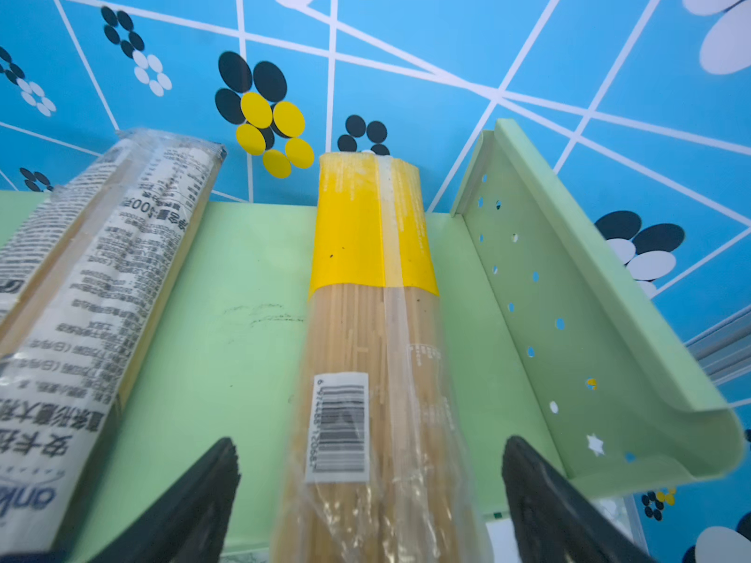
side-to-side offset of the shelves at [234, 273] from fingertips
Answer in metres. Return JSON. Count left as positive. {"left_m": 0.081}
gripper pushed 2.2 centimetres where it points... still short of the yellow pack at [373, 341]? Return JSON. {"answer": true}
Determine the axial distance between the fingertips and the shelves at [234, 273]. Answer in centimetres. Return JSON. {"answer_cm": 11.6}
